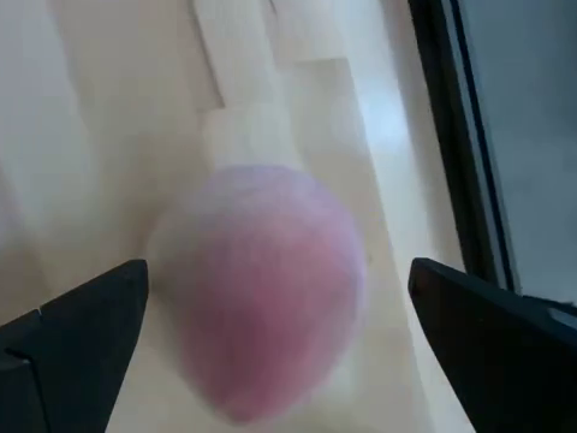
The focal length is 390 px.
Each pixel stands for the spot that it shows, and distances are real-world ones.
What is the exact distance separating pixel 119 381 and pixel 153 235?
0.068 metres

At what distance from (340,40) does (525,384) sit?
0.548 ft

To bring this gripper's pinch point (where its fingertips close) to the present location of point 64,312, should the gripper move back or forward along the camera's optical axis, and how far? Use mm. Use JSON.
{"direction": "back", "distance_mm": 39}

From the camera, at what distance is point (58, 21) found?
131mm

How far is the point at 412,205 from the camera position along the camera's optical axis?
0.216 meters

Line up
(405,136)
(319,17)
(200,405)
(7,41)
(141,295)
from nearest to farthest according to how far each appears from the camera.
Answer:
1. (141,295)
2. (7,41)
3. (200,405)
4. (319,17)
5. (405,136)

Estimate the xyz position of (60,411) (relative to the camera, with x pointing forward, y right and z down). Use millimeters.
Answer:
(64, -39, 34)

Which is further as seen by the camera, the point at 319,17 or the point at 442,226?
the point at 442,226

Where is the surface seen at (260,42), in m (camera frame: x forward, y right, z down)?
(0.172, -0.013, -0.075)

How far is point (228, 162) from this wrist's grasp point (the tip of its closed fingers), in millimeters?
73

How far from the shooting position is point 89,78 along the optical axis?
0.446ft

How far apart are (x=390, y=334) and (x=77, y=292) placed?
0.165 m

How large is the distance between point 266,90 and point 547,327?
0.136 m

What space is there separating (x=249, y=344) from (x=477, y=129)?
0.591 feet

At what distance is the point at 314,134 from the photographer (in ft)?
0.607

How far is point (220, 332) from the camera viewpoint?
0.404 feet

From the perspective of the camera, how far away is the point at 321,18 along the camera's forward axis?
0.189m

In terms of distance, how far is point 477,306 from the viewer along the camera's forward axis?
86 mm

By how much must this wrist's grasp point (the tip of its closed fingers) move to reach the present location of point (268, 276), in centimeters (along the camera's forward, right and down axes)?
(1.6, -0.7, -0.1)

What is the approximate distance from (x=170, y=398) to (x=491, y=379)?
0.378ft

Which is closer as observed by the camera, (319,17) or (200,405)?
(200,405)

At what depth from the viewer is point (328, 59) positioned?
7.49 inches

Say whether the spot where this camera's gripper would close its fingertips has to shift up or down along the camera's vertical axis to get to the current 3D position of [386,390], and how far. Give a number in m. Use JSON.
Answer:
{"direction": "down", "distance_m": 0.069}

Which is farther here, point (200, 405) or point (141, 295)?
point (200, 405)

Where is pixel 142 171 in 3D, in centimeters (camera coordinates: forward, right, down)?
(14.5, -5.5, -1.7)

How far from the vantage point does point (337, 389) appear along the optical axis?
0.620 ft

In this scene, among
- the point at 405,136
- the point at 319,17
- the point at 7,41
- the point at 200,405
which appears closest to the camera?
the point at 7,41
